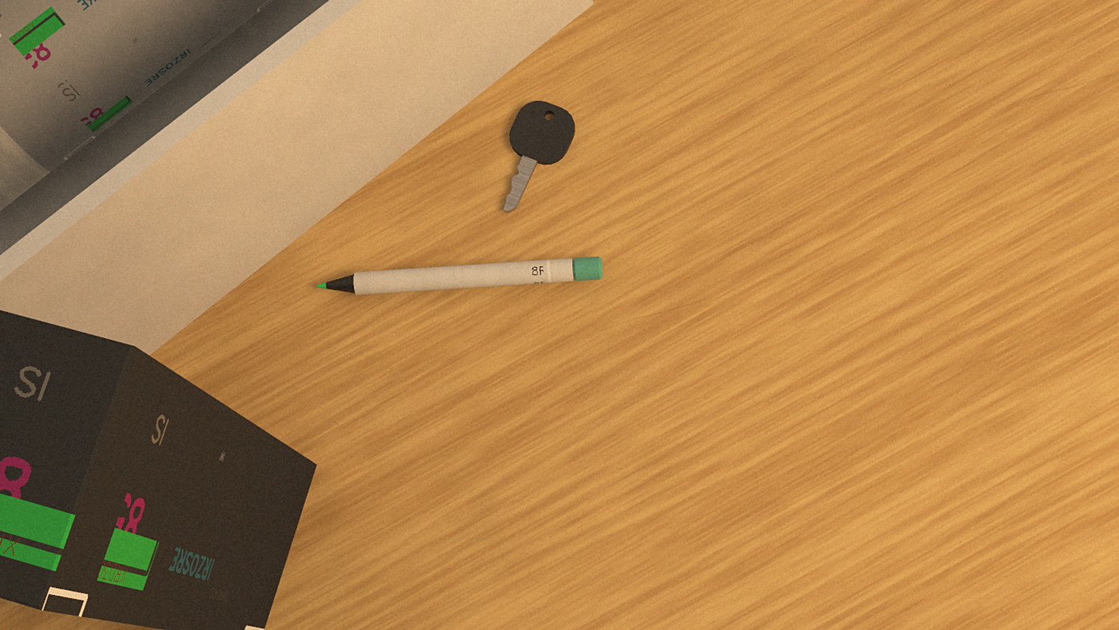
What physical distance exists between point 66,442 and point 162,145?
0.429ft

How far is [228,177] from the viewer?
52.6 cm

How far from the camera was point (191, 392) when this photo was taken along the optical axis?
0.437 m

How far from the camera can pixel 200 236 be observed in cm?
54.6

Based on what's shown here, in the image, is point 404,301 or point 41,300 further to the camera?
point 404,301

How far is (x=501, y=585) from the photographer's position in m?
0.561

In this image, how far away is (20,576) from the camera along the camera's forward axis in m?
0.379

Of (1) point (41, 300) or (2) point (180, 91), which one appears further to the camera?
(2) point (180, 91)

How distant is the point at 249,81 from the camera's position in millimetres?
489

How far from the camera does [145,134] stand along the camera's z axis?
2.020ft

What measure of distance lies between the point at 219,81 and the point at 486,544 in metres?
0.216

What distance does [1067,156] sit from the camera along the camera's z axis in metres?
0.583

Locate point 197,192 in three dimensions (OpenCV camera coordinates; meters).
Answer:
(-0.122, -0.041, 0.519)

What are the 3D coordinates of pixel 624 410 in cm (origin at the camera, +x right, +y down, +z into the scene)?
(2.4, 3.6, 57.3)

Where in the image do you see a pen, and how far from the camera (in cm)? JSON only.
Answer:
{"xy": [469, 276], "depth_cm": 58.3}

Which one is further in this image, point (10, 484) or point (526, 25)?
point (526, 25)

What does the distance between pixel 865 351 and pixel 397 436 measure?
17.7 centimetres

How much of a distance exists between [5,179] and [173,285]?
0.075 meters
